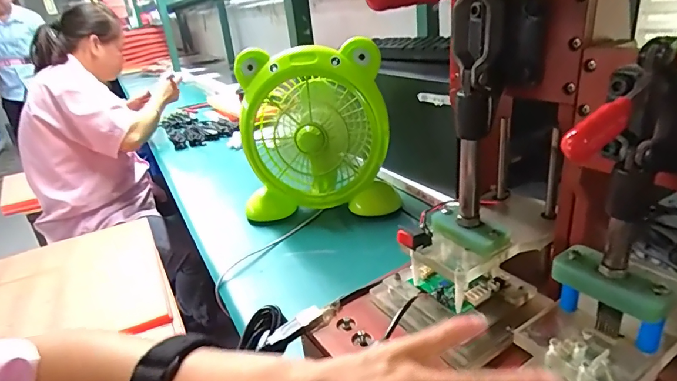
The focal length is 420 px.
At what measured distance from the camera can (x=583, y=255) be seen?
26.6 centimetres

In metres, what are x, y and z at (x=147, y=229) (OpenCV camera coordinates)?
(-0.504, 0.103, 1.119)

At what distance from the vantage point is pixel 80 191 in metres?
1.220

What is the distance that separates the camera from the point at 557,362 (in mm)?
255

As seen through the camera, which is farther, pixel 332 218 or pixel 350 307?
pixel 332 218

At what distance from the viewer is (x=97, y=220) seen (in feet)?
4.041

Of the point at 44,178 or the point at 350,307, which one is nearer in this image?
the point at 350,307

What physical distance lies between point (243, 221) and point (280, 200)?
595 millimetres

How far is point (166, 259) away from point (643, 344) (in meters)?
1.214

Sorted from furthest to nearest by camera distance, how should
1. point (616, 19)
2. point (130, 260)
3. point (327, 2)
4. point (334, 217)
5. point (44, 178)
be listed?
point (327, 2) → point (44, 178) → point (130, 260) → point (334, 217) → point (616, 19)

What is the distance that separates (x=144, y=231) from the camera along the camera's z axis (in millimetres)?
1116

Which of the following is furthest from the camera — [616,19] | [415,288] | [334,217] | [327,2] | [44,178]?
[327,2]

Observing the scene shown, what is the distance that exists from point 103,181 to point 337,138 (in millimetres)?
892

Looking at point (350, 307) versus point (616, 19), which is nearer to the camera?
point (616, 19)

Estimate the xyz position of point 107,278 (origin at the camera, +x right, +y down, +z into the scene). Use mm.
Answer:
(-556, 212, 1023)

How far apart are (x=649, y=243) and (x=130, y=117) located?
3.956 feet

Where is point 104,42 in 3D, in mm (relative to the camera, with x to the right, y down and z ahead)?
(-657, -417, 1193)

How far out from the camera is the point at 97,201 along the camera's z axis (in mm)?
1218

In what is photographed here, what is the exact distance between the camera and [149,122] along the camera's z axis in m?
1.228

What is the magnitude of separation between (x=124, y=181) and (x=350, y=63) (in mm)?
908

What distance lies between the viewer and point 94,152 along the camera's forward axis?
3.830ft

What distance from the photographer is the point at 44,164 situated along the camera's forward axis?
1.138 metres

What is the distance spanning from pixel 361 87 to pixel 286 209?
240 mm
